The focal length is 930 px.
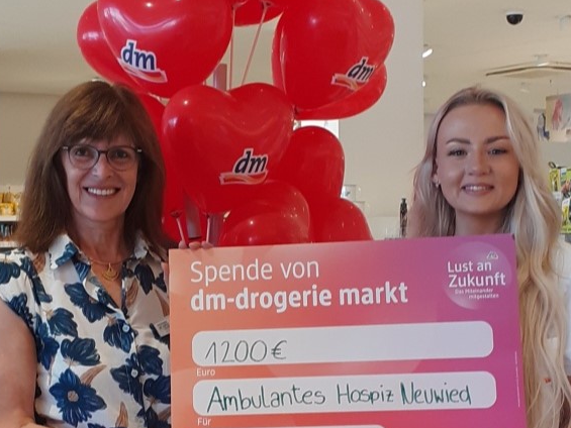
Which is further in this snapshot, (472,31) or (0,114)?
(0,114)

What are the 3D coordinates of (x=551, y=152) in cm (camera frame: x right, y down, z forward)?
(466, -105, 1689)

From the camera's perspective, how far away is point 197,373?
1.61 m

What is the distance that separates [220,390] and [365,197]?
12.3 feet

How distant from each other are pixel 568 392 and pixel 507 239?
296mm

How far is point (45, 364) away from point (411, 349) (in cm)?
65

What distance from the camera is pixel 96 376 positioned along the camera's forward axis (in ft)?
5.25

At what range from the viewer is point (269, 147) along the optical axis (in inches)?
85.0

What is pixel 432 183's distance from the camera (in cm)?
180

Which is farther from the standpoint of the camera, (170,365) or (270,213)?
(270,213)

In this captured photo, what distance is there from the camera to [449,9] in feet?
28.6

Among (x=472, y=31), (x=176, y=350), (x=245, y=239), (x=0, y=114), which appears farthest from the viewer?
(x=0, y=114)

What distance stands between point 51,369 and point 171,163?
683 millimetres

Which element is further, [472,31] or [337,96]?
[472,31]

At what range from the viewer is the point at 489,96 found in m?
1.71

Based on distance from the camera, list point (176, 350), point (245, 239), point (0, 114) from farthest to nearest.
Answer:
point (0, 114) > point (245, 239) > point (176, 350)

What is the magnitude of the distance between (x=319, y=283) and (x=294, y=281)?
0.15 ft

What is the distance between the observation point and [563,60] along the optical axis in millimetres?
11671

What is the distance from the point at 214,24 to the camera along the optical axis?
2112mm

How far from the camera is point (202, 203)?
7.23 feet

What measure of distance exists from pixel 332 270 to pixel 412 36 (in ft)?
13.0

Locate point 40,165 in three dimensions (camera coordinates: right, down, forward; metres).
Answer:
(-0.45, -0.09, 1.68)

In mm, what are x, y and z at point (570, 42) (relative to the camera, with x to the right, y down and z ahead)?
(3101, -1851, 10619)
